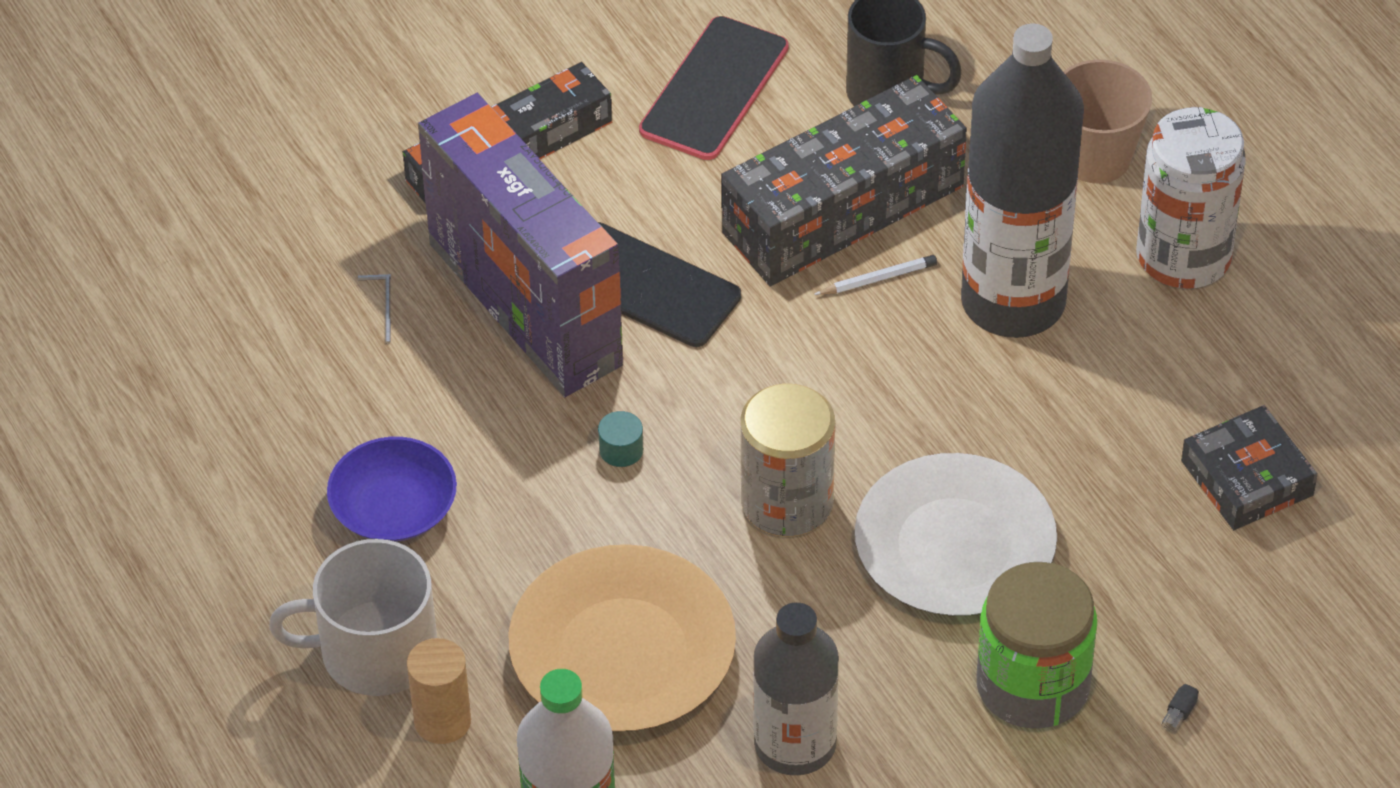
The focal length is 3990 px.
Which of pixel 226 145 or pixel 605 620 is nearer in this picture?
pixel 605 620

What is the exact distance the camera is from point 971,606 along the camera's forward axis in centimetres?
310.9

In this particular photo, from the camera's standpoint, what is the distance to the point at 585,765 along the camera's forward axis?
2.853 m

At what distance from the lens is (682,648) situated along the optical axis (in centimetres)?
310.2

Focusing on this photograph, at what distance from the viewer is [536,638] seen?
3.099 meters

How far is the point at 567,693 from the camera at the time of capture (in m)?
2.819

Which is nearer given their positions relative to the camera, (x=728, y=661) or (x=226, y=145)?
(x=728, y=661)

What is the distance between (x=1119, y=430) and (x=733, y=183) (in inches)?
14.93

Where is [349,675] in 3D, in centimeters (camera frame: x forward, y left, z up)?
(306.9, 26.9, -21.6)

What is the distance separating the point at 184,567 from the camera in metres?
3.161

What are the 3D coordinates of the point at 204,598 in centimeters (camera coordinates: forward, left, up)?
(314.2, 39.0, -16.1)

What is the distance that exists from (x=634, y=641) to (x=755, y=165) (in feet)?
1.468

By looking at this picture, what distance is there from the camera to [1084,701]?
305.8 cm

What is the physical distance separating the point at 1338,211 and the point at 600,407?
2.147ft

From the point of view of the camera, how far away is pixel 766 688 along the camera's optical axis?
2.957 meters

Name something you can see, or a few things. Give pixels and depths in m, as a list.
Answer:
- phone (714,87): 3.467 m
- cylinder (439,690): 2.997 m

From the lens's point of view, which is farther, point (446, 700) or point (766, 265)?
point (766, 265)

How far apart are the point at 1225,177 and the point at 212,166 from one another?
2.843 feet
